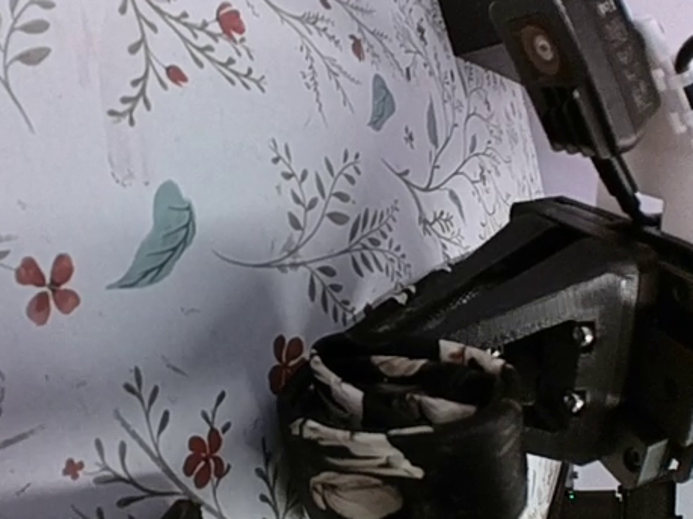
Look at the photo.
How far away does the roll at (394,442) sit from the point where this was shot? The depth is 9.2 cm.
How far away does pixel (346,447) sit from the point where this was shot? The depth is 9.5 cm.
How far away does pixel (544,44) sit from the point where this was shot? The depth is 12.0 cm.
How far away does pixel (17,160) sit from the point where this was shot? The depth is 7.3 cm.
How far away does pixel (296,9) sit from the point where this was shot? The depth is 15.8 cm.
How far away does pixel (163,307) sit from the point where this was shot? The depth is 9.8 cm.
